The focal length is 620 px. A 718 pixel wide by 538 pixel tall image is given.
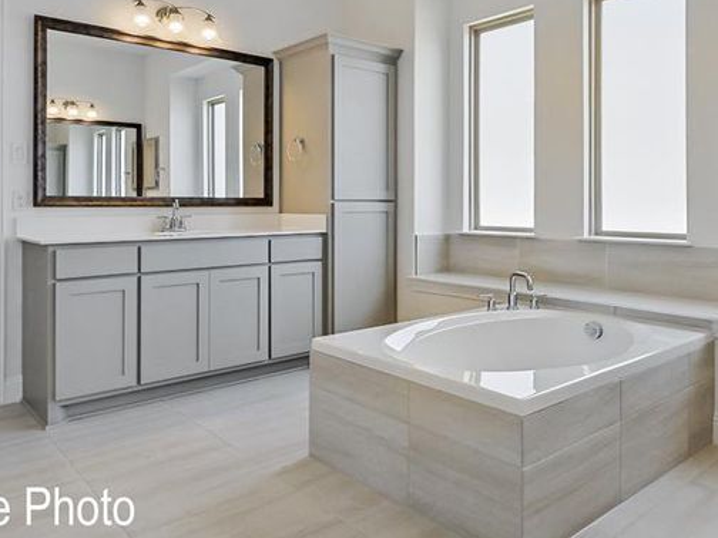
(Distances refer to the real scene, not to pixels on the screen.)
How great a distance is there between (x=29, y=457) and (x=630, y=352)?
2.42 meters

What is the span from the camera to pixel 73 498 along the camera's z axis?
87.7 inches

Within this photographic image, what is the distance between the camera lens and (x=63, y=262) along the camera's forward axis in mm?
2878

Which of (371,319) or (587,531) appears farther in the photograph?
(371,319)

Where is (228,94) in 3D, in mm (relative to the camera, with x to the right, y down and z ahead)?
(-883, -1186, 4058)

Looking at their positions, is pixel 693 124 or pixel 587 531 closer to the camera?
pixel 587 531

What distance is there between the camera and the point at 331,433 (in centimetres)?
249

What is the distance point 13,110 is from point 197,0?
1350mm

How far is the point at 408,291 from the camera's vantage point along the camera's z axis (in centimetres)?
429

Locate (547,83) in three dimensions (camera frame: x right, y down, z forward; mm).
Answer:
(1171, -1164, 3772)

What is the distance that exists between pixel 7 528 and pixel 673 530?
2.12m

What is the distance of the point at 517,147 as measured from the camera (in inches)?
160

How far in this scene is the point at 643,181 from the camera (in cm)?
347

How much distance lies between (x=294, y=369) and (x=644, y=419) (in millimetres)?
2161

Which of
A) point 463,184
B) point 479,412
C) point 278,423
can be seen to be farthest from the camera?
point 463,184

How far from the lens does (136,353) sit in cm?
314

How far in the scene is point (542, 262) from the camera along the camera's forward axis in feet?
12.8

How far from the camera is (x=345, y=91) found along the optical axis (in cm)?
401

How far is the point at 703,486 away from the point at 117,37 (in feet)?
11.8

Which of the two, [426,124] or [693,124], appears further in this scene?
[426,124]

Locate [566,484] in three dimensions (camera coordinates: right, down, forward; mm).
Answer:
(636, 656, 1982)

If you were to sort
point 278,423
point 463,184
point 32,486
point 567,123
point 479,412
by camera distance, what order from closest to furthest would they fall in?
point 479,412 < point 32,486 < point 278,423 < point 567,123 < point 463,184

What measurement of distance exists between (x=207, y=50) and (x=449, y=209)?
2.00m
